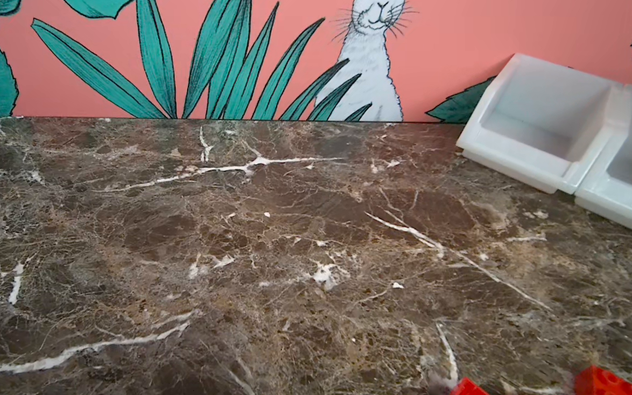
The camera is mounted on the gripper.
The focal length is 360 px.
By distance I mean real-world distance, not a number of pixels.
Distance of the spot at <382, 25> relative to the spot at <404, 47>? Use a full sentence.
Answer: The direct distance between the spot at <404, 47> and the spot at <382, 25> works out to 4.5 centimetres.
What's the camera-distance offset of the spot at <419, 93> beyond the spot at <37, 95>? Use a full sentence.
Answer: Along the optical axis, the spot at <419, 93> is offset behind the spot at <37, 95> by 14.1 centimetres.
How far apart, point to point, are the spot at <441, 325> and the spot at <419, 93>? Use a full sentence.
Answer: The spot at <441, 325> and the spot at <419, 93> sit about 34.5 centimetres from each other.
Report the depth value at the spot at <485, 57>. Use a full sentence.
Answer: Measured from the camera, the spot at <485, 57> is 55.7 centimetres away.
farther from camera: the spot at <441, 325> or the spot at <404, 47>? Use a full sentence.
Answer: Comparing the spot at <441, 325> with the spot at <404, 47>, the object at greater depth is the spot at <404, 47>.
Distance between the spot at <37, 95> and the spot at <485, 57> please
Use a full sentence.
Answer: The straight-line distance between the spot at <37, 95> and the spot at <485, 57> is 61.0 centimetres.
